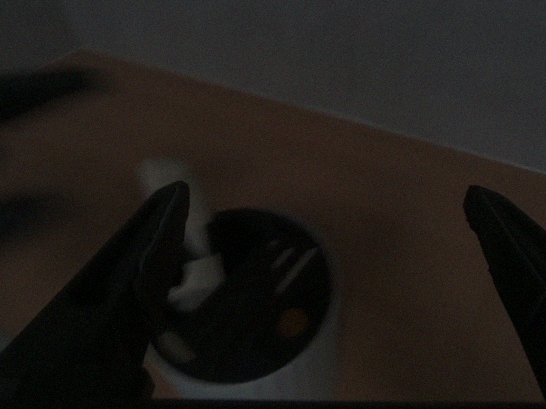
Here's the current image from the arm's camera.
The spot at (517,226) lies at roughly 3.7 inches from the camera.
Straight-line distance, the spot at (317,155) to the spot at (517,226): 23.7 inches.
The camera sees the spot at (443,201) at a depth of 22.5 inches.
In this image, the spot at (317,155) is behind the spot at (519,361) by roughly 11.3 inches.
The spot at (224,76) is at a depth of 32.8 inches.
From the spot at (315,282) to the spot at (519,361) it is 11.9 inches.
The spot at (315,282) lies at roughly 11.0 inches from the camera.
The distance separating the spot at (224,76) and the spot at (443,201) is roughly 21.2 inches.
